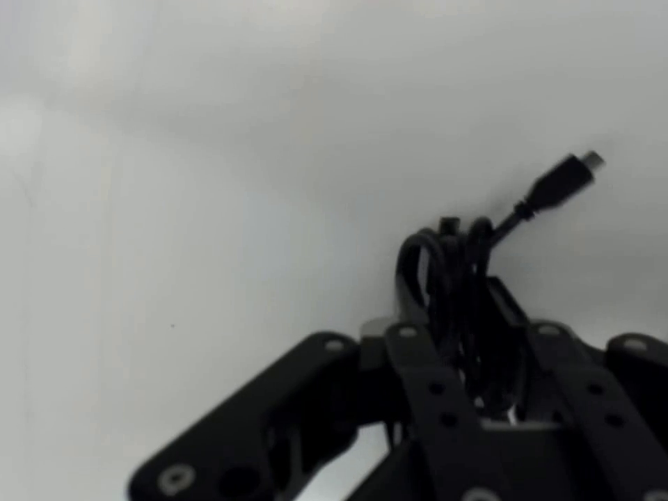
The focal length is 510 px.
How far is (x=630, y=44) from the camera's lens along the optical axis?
0.178 m

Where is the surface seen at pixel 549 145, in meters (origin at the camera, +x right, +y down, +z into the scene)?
(0.082, -0.040, 0.191)

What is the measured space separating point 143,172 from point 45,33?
5.5 cm

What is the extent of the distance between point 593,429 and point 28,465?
10.11 inches

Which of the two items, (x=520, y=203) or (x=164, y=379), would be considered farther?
(x=164, y=379)

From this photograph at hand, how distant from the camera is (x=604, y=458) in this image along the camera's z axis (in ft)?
0.249

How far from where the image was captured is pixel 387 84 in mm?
184

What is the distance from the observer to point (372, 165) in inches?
7.66

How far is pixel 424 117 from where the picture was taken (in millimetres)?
188

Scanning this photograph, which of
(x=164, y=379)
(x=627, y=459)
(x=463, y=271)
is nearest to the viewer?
(x=627, y=459)

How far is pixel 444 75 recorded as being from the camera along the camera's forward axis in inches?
7.18

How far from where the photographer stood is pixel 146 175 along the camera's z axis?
0.647 ft

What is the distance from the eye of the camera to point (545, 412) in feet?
0.348

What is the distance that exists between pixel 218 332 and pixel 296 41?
0.122m

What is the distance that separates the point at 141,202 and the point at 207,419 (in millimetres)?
126

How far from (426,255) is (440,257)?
0.012 meters

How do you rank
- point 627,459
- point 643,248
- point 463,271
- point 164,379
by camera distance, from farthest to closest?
point 164,379 → point 643,248 → point 463,271 → point 627,459

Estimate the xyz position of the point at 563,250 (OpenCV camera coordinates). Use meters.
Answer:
(0.094, 0.000, 0.206)

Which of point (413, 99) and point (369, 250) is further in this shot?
point (369, 250)

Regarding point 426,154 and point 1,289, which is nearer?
point 426,154

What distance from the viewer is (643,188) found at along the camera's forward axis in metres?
0.196

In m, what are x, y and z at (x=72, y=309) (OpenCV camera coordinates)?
(-0.108, 0.025, 0.217)

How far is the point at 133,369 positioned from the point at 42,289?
1.94 inches
